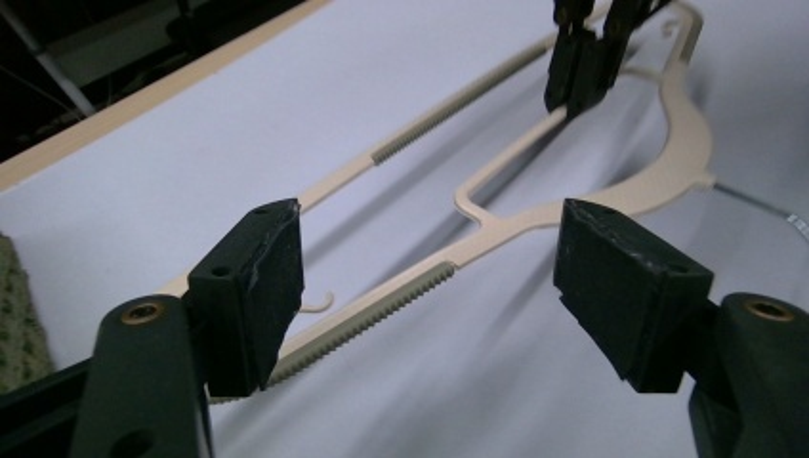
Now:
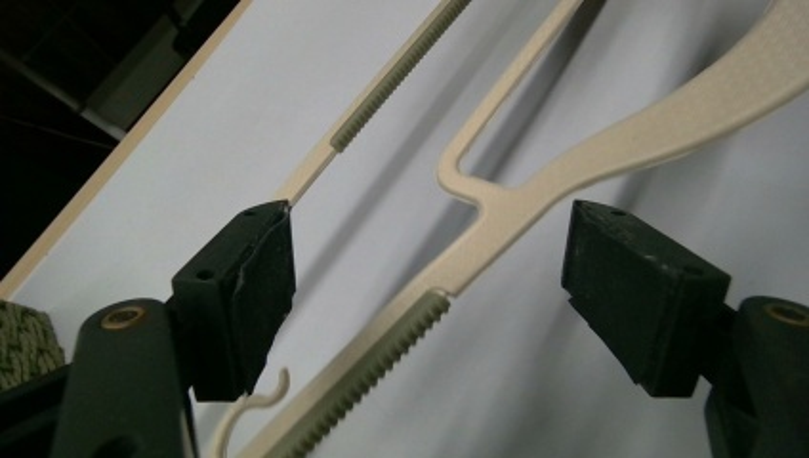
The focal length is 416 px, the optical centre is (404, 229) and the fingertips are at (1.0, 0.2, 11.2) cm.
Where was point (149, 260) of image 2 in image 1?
[142, 216]
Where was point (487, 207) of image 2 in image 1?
[484, 223]
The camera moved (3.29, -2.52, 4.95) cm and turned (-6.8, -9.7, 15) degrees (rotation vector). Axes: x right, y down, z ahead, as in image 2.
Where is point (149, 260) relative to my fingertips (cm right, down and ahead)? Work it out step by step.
Same point in image 1: (142, 216)
Lens distortion: small
Corrected for the turn = (142, 216) rotated by (6.8, 9.7, -15) degrees = (230, 224)
Shift in x = 230 - 149 = 81 px
Pixels from centre = 230 - 404 = -174 px
Depth = (focal length · move right - pixels from centre · move ahead) / shift = (416 · 3.29 - (-174) · 4.95) / 81 = (1368.64 - (-861.3)) / 81 = 2229.94 / 81 = 27.5 cm
Right of the camera ≈ -17.0 cm
Down from the camera ≈ 2.1 cm
Offset = (right, down, depth) - fingertips = (-17.0, 2.1, 27.5) - (1.0, 0.2, 11.2) = (-18.0, 1.9, 16.3) cm
Between the fingers? no
